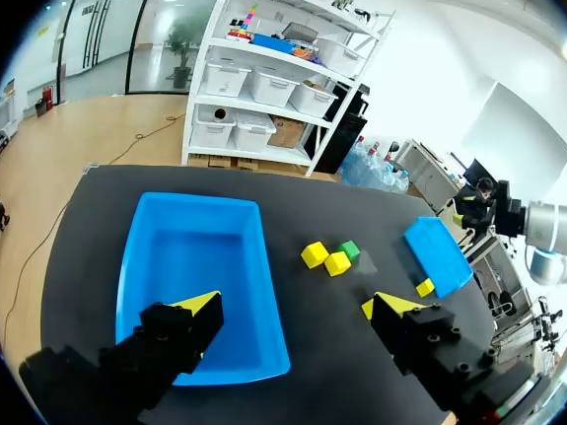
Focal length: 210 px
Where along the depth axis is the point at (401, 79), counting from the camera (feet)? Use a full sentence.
The depth of the point at (401, 79) is 5.7ft.

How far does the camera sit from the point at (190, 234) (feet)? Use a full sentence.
The point at (190, 234) is at a depth of 1.0ft.

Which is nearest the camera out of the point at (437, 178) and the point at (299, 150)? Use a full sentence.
Of the point at (437, 178) and the point at (299, 150), the one in front from the camera's view is the point at (299, 150).

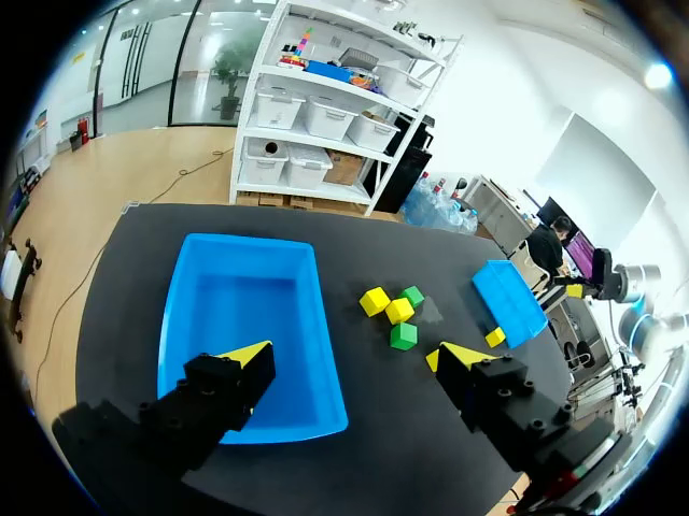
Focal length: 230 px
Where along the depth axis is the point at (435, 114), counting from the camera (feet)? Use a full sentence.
The depth of the point at (435, 114) is 5.8ft.

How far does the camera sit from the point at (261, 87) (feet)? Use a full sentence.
The point at (261, 87) is at a depth of 3.6ft.

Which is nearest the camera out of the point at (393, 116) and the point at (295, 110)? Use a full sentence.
Of the point at (393, 116) and the point at (295, 110), the one in front from the camera's view is the point at (295, 110).

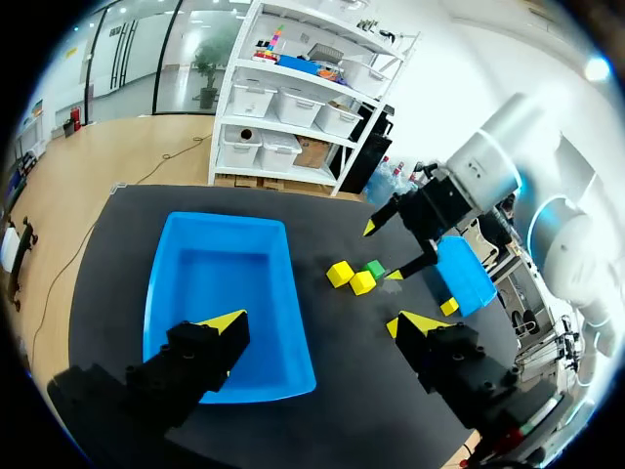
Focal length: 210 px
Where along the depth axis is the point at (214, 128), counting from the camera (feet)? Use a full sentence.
The depth of the point at (214, 128) is 3.5ft.

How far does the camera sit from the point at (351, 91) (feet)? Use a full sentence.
The point at (351, 91) is at a depth of 3.8ft.

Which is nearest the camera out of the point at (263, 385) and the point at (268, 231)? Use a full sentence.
Of the point at (263, 385) and the point at (268, 231), the one in front from the camera's view is the point at (263, 385).

